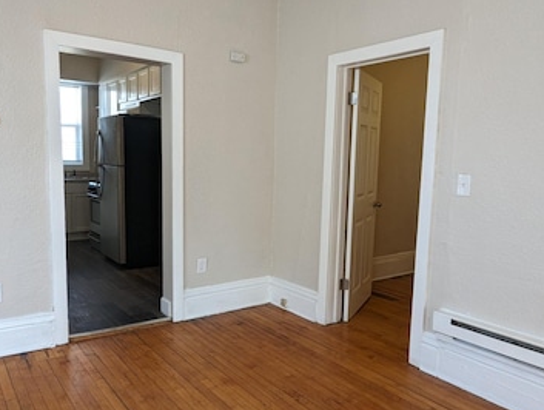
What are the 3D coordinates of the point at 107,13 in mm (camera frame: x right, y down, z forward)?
(-1164, -1350, 3100)

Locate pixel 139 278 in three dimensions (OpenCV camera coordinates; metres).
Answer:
(-1.45, 0.80, 4.80)

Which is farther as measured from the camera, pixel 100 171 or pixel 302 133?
pixel 100 171

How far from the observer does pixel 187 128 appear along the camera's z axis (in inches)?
139

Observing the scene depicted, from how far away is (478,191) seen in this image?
2613 millimetres

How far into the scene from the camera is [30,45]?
284 centimetres

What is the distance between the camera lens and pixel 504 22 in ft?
8.07

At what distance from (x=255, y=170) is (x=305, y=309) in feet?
4.23

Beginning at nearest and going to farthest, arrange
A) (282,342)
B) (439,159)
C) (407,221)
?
(439,159), (282,342), (407,221)

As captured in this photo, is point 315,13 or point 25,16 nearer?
point 25,16

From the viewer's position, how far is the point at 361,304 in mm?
4122

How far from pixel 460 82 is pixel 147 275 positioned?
12.1 feet

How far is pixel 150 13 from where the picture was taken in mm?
3282

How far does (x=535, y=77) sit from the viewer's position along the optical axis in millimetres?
2348

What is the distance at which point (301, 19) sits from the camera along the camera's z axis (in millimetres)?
3732

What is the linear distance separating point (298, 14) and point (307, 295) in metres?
2.38

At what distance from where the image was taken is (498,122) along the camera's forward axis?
8.23 feet

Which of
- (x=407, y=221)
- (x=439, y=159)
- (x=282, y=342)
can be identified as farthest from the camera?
(x=407, y=221)

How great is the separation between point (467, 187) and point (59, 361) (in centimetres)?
279

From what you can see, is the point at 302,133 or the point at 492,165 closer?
the point at 492,165

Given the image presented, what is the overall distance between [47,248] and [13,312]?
1.51 ft

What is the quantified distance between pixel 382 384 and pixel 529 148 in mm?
1587

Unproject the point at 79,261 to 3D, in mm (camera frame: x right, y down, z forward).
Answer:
(-2365, 690, 5387)
